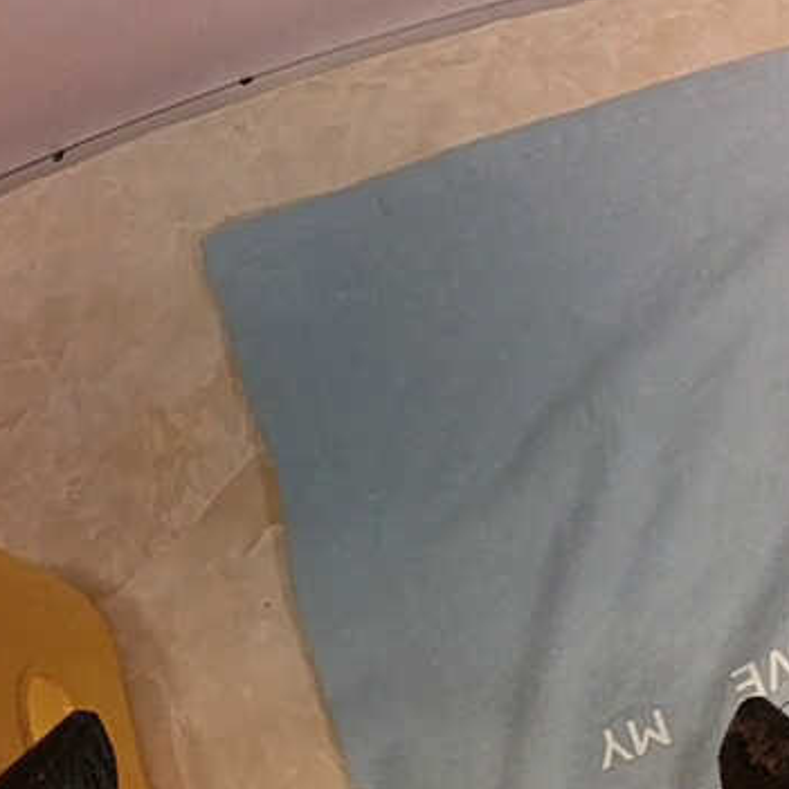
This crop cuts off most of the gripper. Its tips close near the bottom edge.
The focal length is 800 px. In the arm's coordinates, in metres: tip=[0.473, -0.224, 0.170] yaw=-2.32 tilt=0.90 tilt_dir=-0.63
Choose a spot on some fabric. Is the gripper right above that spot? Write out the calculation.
Fabric: at (691, 394)
Spot straight below the gripper: (487, 723)
Offset right in the image ≈ 0.077 m
Offset up in the image ≈ 0.107 m
Image right, in the arm's axes = (cos(yaw), sin(yaw)) = (cos(-2.32), sin(-2.32)) = (-0.681, -0.732)
Image up, in the arm's axes = (-sin(yaw), cos(yaw)) = (0.732, -0.681)
Move = offset right × image right + offset up × image up = 0.077 × (-0.681, -0.732) + 0.107 × (0.732, -0.681) = (0.026, -0.129) m
Target = tip + move = (0.473, -0.224) + (0.026, -0.129) = (0.499, -0.353) m
Distance to move = √(0.026² + (-0.129)²) = 0.132 m
Lined up (within 0.02 m)? 0.132 ≥ 0.02, so no
